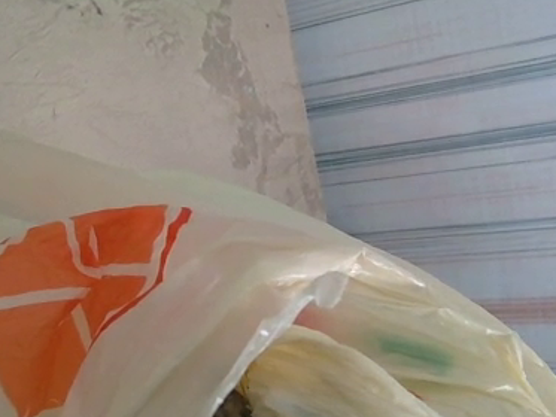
**Question:** camera to the surface at x=275, y=49 distance pls
Answer in inches. No need to be exact.
**Answer:** Estimated at 25 in.

**Question:** distance from camera to the surface at x=257, y=155 (inches)? No need to be exact.
**Answer:** Roughly 23 in.

**Question:** Please identify which of the surface at x=358, y=158 and the surface at x=79, y=93 is nearest the camera.
**Answer:** Closer: the surface at x=79, y=93

**Question:** Quick one: the surface at x=36, y=75 nearer the lens than the surface at x=306, y=142? Return a boolean.
**Answer:** true

**Question:** Could you estimate how far the surface at x=367, y=332 is from the camera (inches)? No need to be exact.
**Answer:** Its depth is about 4 in.

**Question:** If you stretched a string from the surface at x=79, y=93 straight to the surface at x=275, y=49, how long would it be (inches)? No need to be exact.
**Answer:** It comes to 13 in.

**Question:** I want to know how far the surface at x=36, y=75 is from the surface at x=358, y=158. Answer in inches. No need to be exact.
**Answer:** Roughly 20 in in a straight line.

